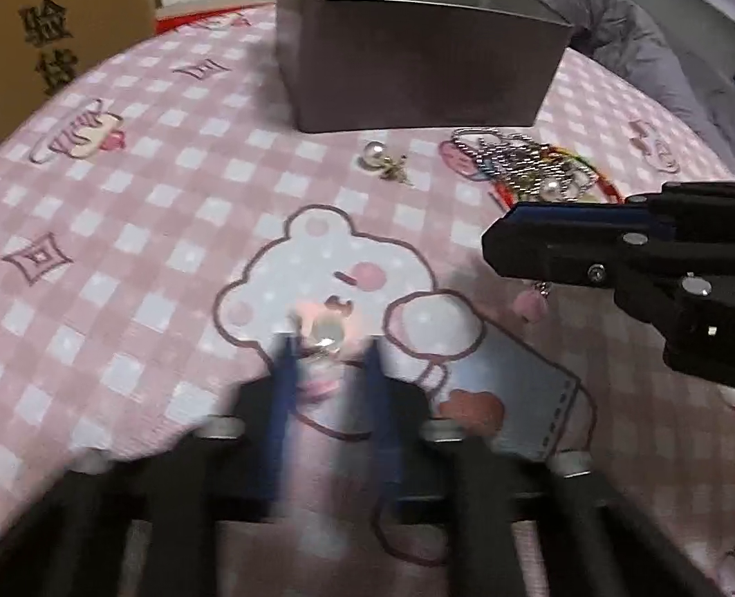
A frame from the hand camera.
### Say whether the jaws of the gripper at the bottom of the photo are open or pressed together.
The jaws are open, with a gap between them.

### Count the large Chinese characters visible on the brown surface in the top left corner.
Two characters

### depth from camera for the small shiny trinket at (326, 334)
Approx. 13.5cm.

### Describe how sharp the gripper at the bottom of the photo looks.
It looks blurry and out of focus.

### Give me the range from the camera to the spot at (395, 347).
Approx. 13.7cm.

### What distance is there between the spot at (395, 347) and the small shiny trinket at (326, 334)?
Approx. 2.2cm.

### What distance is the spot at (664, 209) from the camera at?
Approx. 12.2cm.

